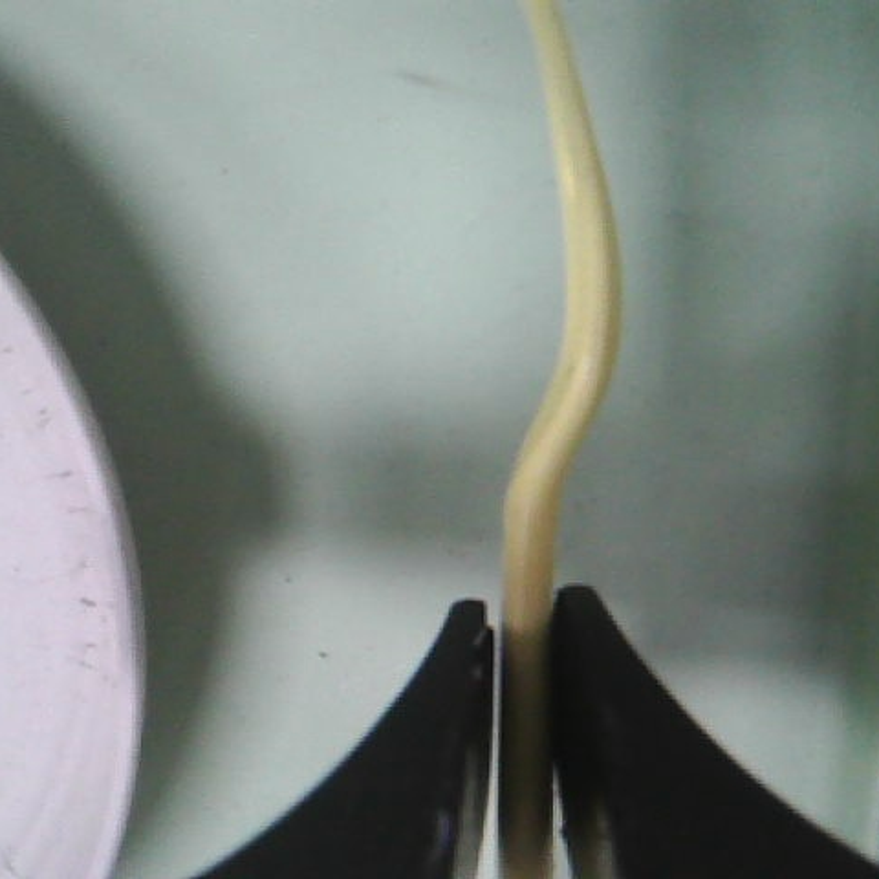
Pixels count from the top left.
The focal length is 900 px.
> how far left-right is the plate at (37,585) relative to the hand
In cm, please. Reply in plain English.
I'd say 8.4 centimetres to the left.
> By how much should the gripper move forward to bring its tips level with the plate at (37,585) in cm? Reply in plain English.
It's 3.5 centimetres.
